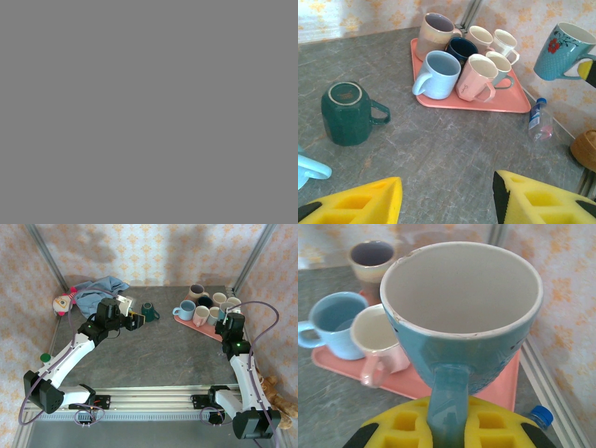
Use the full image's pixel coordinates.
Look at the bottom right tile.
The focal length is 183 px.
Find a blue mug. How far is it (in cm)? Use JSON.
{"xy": [461, 317], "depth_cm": 14.4}
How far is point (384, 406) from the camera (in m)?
0.306
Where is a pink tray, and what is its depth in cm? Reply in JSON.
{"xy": [414, 385], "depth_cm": 32.7}
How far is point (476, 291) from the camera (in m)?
0.132
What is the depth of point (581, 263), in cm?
30.4
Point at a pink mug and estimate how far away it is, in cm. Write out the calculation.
Location: (379, 345)
Edges: (357, 315), (387, 376)
Size in the image = sqrt((387 - 357)**2 + (376 - 315)**2) = 68 px
Real size ~ 10.2 cm
Distance = focal length * real size / size in the image = 183 * 10.2 / 68 = 27.4 cm
